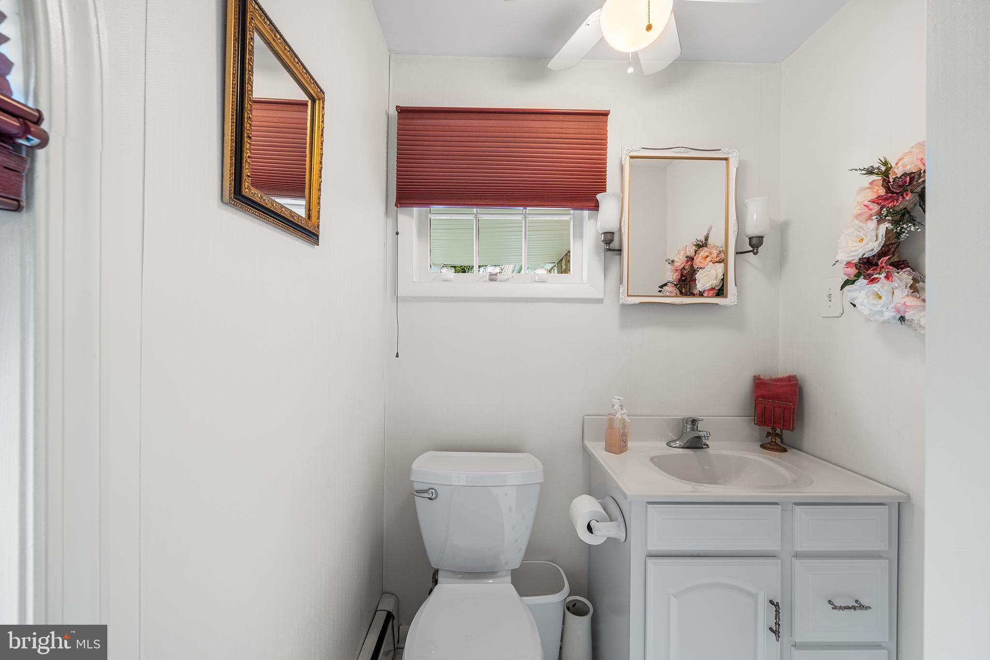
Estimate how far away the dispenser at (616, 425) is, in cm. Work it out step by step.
Opposite edges: (617, 396), (615, 454)
True span ≈ 21.6 cm
Apparent span = √((617 - 615)² + (454 - 396)²) = 58 px
Focal length ≈ 360 px
Distance from the camera = focal length × true span / apparent span = 360 × 21.6 / 58 = 134.1 cm
